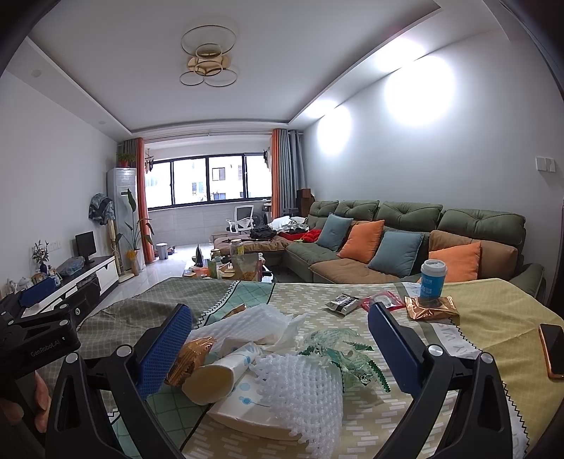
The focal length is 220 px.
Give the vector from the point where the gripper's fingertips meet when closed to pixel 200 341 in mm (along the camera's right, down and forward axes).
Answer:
(-72, 54, 46)

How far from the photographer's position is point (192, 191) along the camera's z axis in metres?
4.569

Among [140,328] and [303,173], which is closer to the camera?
[140,328]

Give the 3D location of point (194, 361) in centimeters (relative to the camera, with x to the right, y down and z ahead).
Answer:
(-7.2, 10.0, 15.5)

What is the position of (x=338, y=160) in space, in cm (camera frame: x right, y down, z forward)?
(82.0, -112.8, 273.7)

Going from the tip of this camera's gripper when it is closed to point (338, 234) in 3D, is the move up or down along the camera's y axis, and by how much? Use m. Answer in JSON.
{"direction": "up", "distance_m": 0.128}

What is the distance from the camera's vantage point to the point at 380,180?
6.578 ft

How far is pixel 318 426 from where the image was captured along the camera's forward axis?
0.104m

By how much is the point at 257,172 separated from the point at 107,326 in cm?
494.5

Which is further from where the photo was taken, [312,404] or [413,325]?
[413,325]

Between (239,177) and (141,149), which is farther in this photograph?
(239,177)

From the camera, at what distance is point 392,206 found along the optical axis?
5.481ft

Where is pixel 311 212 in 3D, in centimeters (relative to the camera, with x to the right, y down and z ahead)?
(47.5, -44.9, 305.7)

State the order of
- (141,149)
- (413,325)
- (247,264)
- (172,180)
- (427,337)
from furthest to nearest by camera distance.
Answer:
(172,180)
(141,149)
(247,264)
(413,325)
(427,337)

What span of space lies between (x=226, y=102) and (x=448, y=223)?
2.854 metres

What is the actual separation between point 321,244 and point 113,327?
209.4 centimetres

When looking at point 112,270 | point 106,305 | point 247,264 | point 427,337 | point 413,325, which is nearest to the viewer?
point 427,337

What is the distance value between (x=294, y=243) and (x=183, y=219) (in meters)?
3.091

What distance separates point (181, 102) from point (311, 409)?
3057 millimetres

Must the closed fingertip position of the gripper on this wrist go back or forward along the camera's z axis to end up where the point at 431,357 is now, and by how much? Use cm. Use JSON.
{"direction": "back", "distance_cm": 7.7}

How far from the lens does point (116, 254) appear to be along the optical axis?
2421 mm

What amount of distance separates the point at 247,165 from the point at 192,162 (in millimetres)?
1296

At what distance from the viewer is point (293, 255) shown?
2.175 metres

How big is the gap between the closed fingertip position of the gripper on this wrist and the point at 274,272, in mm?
2307

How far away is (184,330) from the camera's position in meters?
0.094

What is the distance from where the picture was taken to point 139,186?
294.6 centimetres

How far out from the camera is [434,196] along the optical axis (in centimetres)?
137.9
